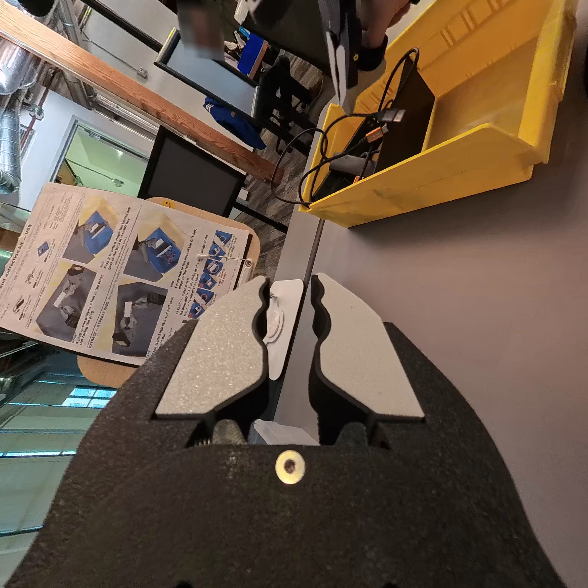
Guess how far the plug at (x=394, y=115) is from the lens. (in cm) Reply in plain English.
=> About 30.6cm.
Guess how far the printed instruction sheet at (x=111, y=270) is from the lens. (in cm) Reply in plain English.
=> About 42.8cm.
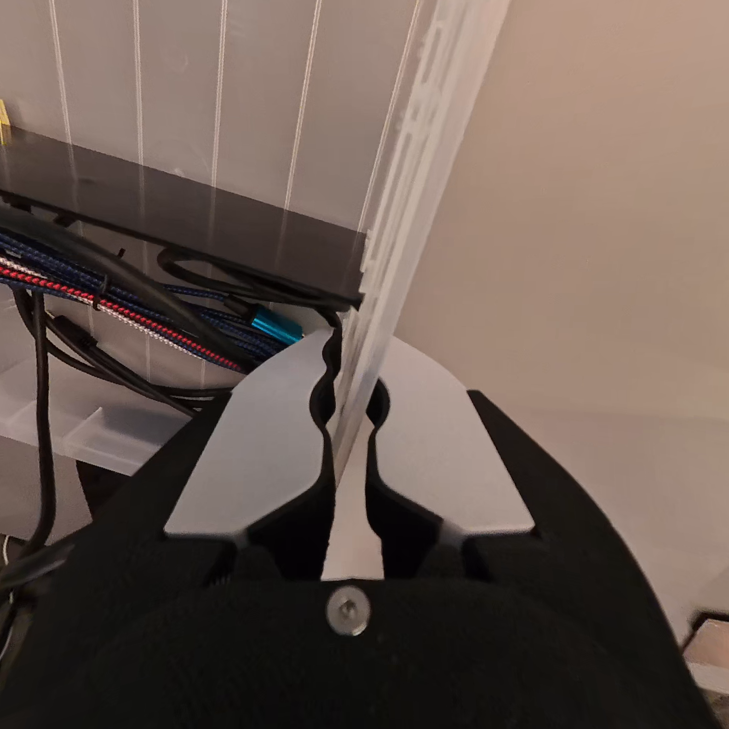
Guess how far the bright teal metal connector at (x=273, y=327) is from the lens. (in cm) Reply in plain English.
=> About 16.6cm.
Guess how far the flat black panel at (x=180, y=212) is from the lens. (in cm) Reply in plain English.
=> About 12.7cm.
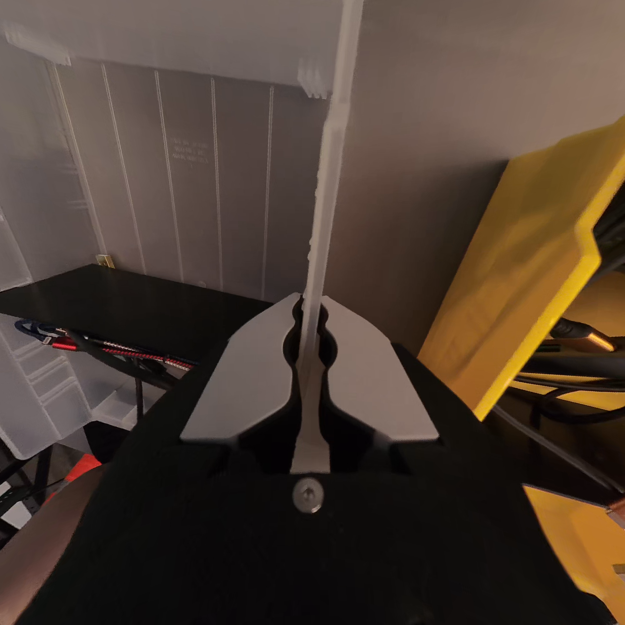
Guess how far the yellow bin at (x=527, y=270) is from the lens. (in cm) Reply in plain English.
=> About 8.3cm.
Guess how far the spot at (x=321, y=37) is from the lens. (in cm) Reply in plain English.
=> About 11.1cm.
